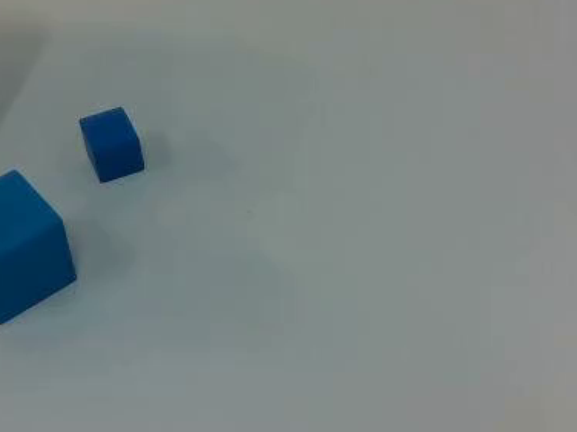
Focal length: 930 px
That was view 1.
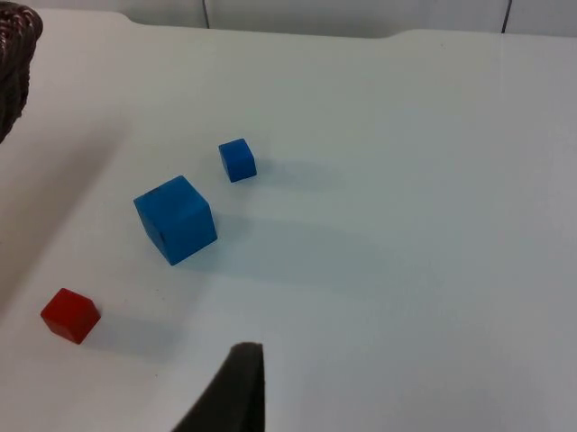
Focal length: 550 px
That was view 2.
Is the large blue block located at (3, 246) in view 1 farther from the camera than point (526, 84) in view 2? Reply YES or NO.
NO

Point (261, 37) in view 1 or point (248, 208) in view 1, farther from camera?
point (261, 37) in view 1

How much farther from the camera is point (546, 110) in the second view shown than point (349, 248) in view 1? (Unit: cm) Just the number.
8.4

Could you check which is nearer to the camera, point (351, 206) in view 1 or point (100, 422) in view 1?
point (100, 422) in view 1

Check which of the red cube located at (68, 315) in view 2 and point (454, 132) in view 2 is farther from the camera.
point (454, 132) in view 2

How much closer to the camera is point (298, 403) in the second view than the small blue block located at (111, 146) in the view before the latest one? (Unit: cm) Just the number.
13.5

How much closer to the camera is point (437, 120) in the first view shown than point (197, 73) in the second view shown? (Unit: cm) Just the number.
10.0

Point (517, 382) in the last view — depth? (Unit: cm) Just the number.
40.4

